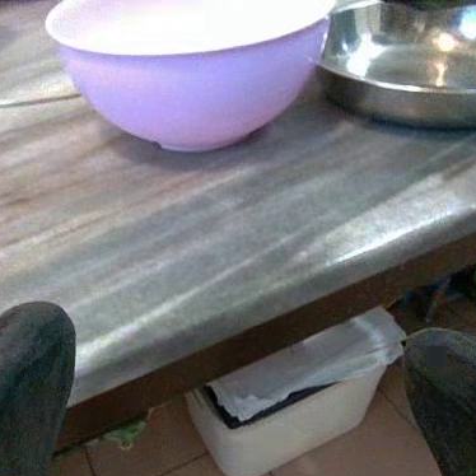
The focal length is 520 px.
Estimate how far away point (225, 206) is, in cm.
23.6
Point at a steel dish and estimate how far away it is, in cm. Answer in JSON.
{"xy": [457, 57], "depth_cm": 32.8}
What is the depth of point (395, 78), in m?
0.314
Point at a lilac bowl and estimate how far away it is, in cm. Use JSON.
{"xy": [183, 71], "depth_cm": 21.5}
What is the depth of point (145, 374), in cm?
19.0
